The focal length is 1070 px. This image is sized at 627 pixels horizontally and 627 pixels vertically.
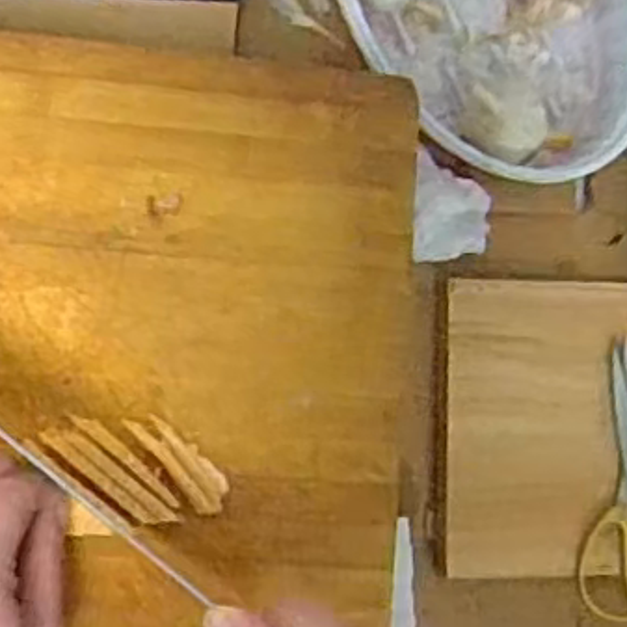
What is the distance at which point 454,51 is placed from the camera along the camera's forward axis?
0.71 m

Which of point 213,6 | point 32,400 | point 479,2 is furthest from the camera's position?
point 479,2

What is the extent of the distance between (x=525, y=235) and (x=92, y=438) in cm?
35.0

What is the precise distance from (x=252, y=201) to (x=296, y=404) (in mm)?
100

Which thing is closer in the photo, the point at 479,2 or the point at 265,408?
the point at 265,408

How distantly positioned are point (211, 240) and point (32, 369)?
4.12 inches

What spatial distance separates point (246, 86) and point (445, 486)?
307 millimetres

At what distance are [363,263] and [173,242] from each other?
94 mm

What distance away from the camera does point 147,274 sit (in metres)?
0.51

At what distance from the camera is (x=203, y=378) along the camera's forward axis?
20.00 inches

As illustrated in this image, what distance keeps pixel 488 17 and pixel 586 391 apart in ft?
0.83

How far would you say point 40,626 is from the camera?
1.384 feet

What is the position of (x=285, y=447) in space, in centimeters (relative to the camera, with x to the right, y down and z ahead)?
(-1.4, 6.4, 51.1)

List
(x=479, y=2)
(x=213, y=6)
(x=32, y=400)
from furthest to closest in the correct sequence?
(x=479, y=2), (x=213, y=6), (x=32, y=400)

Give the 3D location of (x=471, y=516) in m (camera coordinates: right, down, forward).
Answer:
(0.101, 0.131, 0.700)

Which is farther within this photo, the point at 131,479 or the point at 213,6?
the point at 213,6

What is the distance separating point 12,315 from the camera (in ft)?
1.60

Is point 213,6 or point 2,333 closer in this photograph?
point 2,333

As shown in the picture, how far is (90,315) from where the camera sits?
497 millimetres

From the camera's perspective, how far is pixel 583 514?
0.72m

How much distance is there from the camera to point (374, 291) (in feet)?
1.75

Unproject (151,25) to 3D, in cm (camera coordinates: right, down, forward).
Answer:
(-9.4, -16.7, 62.2)

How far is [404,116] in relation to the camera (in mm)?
540
